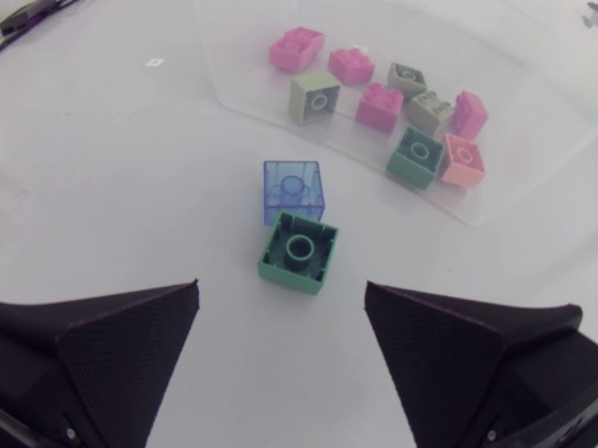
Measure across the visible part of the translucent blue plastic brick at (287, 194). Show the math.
True size ≈ 3.2 cm
Endpoints: (263, 194), (323, 194)
Size in pixels = 323 − 263 = 60 px
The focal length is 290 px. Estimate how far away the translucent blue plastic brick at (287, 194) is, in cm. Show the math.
Distance from the camera = focal length × true size ÷ size in pixels = 290 × 3.2 ÷ 60 = 15.5 cm
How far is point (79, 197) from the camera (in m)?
0.17
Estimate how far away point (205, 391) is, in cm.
11.9
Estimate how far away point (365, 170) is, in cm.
19.4
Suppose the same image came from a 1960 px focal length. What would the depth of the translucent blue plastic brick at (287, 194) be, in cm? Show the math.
Distance from the camera = focal length × true size ÷ size in pixels = 1960 × 3.2 ÷ 60 = 104.5 cm
